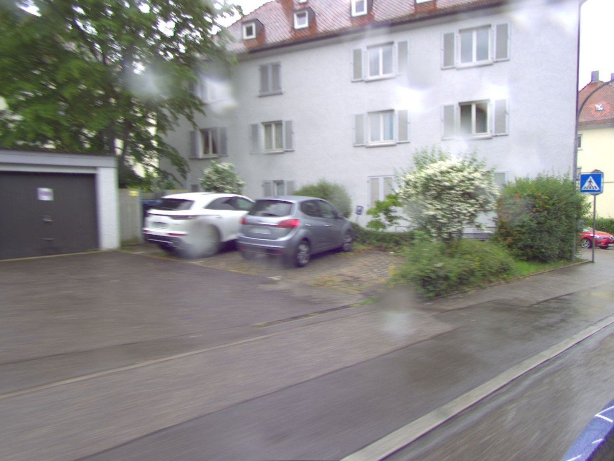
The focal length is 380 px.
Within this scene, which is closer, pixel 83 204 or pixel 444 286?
pixel 444 286

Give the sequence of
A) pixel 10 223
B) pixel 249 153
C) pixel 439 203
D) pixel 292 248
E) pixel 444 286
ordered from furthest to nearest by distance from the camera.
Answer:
1. pixel 249 153
2. pixel 10 223
3. pixel 292 248
4. pixel 439 203
5. pixel 444 286

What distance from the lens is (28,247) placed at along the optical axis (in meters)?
9.70

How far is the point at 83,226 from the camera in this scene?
10519 millimetres

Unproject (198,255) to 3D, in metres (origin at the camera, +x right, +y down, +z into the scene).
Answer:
(-2.83, 0.62, 9.96)

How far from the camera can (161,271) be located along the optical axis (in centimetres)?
797

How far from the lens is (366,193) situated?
55.6 ft

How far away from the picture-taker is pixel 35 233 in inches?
386

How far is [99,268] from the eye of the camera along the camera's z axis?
8092mm

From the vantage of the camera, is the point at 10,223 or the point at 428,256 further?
the point at 10,223

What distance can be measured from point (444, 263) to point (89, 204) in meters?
9.43

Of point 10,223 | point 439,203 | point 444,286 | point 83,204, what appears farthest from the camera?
point 83,204

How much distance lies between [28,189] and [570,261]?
1599 centimetres

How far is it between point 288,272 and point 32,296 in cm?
451

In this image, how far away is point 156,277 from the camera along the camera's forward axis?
725 cm

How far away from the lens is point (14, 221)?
9503mm

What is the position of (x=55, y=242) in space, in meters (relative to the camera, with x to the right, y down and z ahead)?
(-6.71, 0.30, 10.10)

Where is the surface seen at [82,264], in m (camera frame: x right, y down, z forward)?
(-5.10, 0.75, 8.60)

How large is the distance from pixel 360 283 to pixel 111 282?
15.0ft

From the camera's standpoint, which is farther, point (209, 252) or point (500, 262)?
point (209, 252)

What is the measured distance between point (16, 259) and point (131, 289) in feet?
16.7

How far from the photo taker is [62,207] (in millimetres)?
10170

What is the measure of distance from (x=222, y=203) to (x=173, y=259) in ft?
6.30
